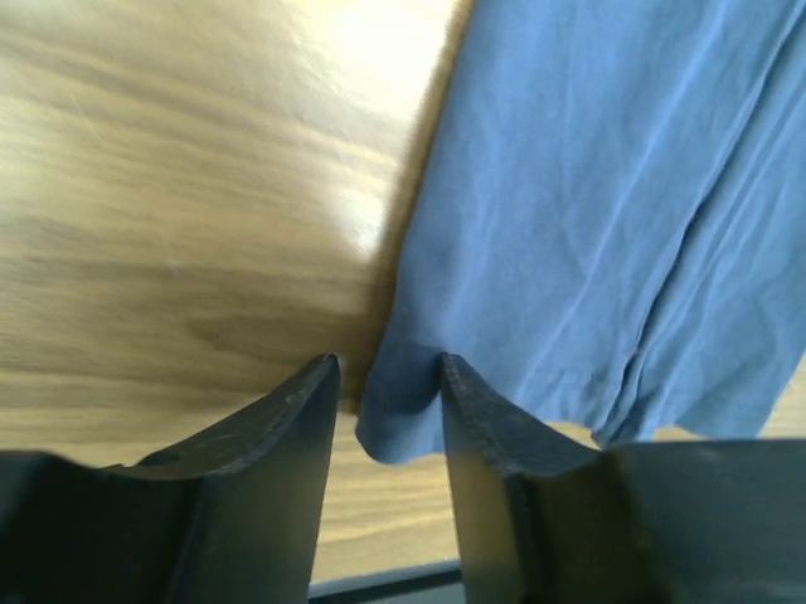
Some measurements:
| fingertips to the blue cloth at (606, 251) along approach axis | 4.6 centimetres |
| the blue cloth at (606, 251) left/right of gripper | Right |
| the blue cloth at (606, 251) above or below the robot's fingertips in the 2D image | Above |
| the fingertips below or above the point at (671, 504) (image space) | Above |
